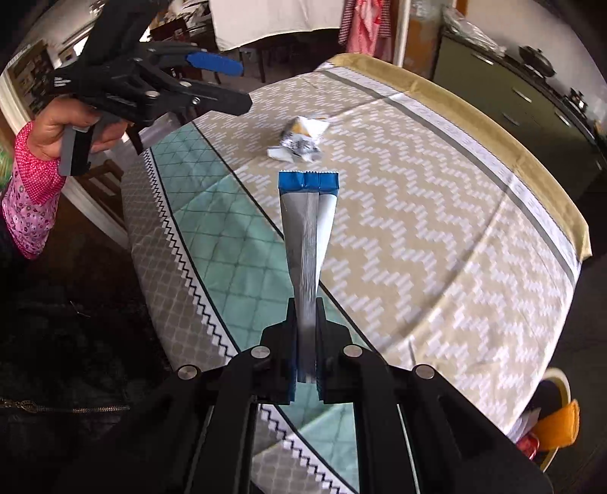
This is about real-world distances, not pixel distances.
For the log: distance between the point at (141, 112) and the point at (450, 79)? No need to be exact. 1891 mm
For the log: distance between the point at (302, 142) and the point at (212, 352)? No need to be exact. 213 mm
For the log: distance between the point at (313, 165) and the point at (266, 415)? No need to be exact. 243 mm
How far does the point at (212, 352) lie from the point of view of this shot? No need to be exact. 163 mm
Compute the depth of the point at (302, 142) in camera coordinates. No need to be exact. 223 mm
